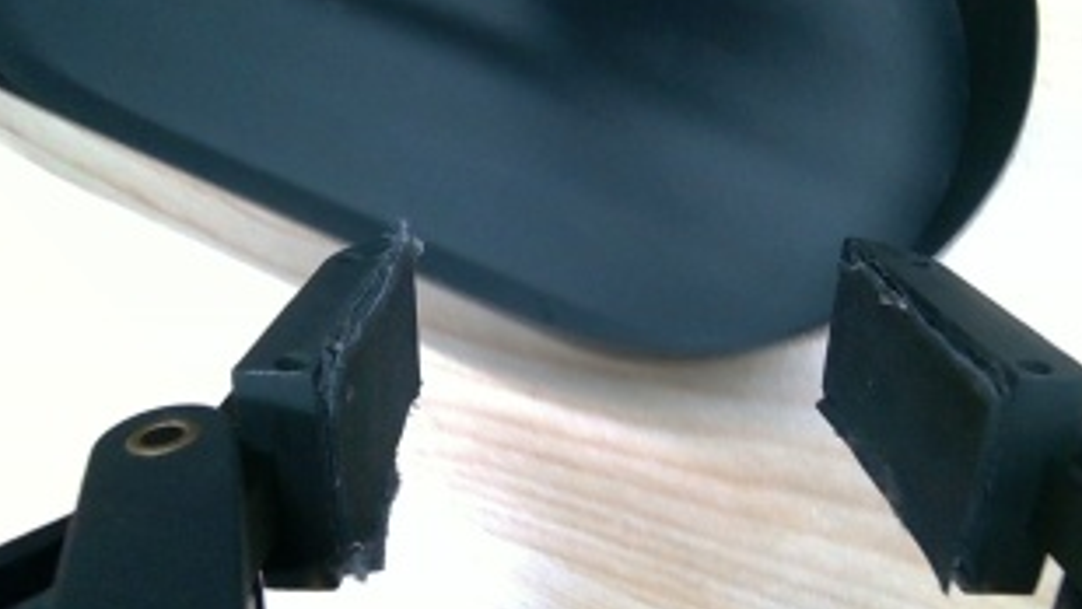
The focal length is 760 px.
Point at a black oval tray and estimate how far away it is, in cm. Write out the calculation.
Position in the image: (674, 78)
Edges: (33, 99), (1024, 99)
Apparent size = 1024 - 33 = 991 px
True size: about 24.7 cm
Distance from the camera = focal length * true size / apparent size = 760 * 24.7 / 991 = 18.9 cm
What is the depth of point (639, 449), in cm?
18.0
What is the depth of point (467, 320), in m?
0.19
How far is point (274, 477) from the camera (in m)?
0.07
